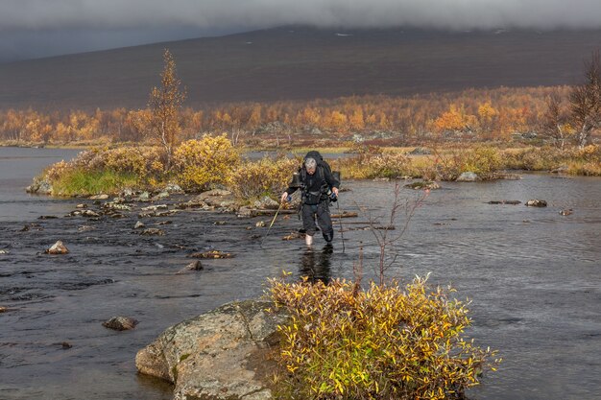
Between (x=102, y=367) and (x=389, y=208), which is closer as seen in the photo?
(x=102, y=367)

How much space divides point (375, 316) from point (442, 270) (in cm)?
787

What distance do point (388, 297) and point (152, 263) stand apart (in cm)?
979

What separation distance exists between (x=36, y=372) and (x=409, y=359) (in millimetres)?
4431

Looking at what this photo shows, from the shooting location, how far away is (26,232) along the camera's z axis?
869 inches

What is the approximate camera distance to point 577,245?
18.2 metres

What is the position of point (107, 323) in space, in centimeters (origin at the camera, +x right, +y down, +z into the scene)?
(-273, 175, 1073)

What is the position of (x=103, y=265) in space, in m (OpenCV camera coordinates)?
(-4.21, 1.39, 16.22)

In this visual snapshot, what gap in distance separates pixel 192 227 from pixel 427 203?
10285mm

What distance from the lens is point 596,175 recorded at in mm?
44094

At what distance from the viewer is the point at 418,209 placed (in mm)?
26797

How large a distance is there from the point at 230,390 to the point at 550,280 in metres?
8.33

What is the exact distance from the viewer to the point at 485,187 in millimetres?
37031

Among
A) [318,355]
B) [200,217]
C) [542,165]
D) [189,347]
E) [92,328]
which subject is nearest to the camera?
[318,355]

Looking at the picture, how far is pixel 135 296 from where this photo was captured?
1277 centimetres

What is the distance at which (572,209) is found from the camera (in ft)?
85.5

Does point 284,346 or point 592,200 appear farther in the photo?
point 592,200

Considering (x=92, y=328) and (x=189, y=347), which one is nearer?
(x=189, y=347)

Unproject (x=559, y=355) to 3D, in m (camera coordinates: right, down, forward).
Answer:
(3.11, 1.87, 9.15)

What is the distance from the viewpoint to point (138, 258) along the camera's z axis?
56.0 ft

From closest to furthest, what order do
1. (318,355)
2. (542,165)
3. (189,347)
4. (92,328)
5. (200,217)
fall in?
(318,355) < (189,347) < (92,328) < (200,217) < (542,165)

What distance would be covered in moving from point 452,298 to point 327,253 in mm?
5216

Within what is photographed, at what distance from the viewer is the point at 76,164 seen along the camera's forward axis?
39156mm
